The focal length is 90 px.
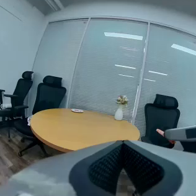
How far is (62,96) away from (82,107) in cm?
35.3

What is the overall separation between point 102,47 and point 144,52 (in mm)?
669

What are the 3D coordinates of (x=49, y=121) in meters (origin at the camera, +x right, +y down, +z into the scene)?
(-0.387, 0.184, 0.723)

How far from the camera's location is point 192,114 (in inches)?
38.73

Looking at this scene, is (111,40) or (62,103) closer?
(111,40)

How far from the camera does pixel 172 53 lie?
1050 mm

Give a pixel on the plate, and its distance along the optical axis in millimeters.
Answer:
[78, 111], 1188 millimeters

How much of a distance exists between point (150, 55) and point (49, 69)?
1775mm

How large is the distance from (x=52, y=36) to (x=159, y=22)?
2.056 metres

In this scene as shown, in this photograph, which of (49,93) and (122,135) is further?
(49,93)

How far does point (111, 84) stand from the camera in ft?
4.443

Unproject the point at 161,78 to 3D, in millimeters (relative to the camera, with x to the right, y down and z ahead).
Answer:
(907, -270, 1126)

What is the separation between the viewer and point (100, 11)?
1.370 meters

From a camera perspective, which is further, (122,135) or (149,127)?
(149,127)

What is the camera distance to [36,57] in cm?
180.6

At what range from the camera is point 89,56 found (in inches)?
57.19

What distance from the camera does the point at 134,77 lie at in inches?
49.22

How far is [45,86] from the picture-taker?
152.7 cm
